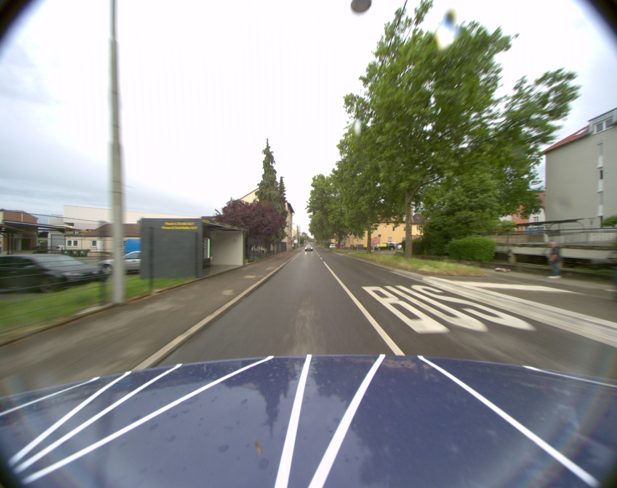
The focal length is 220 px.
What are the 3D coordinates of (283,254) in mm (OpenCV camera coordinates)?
(-3896, 1154, 32463)

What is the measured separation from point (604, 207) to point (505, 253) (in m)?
21.3

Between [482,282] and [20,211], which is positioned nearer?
[482,282]

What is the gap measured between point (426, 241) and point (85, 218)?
87.6 m

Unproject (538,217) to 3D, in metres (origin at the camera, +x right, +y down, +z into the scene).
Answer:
(52.52, -6.56, 49.81)

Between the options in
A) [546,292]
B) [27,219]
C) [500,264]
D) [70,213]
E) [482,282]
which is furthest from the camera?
[70,213]

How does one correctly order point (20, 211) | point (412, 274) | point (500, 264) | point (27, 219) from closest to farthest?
1. point (412, 274)
2. point (500, 264)
3. point (20, 211)
4. point (27, 219)

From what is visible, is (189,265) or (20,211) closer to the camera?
(189,265)

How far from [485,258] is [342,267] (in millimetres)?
9585

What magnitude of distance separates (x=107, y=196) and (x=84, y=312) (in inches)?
102

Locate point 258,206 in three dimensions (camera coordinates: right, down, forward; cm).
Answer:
(-475, -364, 2005)

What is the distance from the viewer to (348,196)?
2315 centimetres

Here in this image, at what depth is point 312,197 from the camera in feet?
153

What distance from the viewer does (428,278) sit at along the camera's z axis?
8.91 meters

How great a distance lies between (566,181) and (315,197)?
36.2 metres

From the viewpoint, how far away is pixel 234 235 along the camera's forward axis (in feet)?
48.7

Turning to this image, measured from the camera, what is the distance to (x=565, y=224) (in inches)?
1056

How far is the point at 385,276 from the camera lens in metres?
10.8

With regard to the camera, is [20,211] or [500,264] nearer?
[500,264]

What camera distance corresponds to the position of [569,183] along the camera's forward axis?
2646 centimetres

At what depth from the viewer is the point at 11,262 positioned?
3.28 metres

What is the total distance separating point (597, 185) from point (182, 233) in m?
40.4

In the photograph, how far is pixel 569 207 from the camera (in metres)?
26.5
